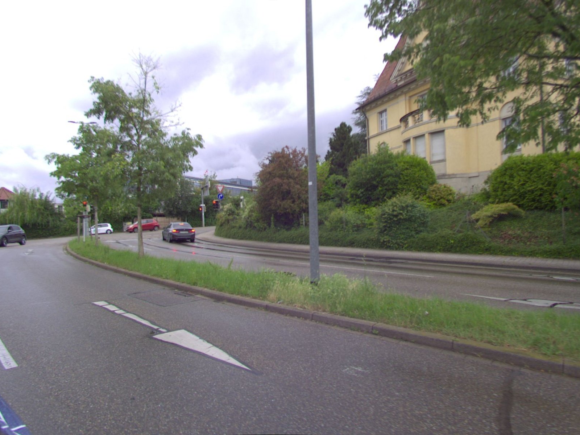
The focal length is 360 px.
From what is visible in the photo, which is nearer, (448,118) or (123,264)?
(448,118)

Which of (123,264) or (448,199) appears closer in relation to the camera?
(123,264)

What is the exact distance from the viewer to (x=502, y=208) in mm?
15041

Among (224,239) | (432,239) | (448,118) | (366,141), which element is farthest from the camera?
(366,141)

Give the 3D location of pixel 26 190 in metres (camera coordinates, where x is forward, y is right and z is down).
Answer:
(49.62, -37.20, -3.71)

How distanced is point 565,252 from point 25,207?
57.9 metres

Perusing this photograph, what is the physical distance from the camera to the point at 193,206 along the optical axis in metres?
56.6

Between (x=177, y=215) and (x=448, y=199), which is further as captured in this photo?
(x=177, y=215)

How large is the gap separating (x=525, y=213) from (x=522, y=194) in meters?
0.84

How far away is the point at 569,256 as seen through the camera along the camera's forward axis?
12.4m

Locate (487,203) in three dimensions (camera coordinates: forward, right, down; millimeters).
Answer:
(16628, 8831, -597)

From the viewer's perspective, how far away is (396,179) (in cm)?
1922

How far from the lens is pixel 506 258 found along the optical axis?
1308cm

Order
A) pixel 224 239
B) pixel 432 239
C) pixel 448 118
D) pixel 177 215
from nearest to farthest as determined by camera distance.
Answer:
pixel 448 118 < pixel 432 239 < pixel 224 239 < pixel 177 215

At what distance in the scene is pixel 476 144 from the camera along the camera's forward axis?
21.6m

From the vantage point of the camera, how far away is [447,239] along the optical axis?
14899mm

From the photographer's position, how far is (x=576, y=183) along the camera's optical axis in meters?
12.1

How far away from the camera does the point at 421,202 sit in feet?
54.8

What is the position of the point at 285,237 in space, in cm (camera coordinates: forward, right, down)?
(2185, -28, 117)

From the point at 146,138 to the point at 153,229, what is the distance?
35254mm

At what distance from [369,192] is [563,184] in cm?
944

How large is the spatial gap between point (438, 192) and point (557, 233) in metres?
6.03

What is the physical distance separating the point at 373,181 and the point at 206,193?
3825 cm
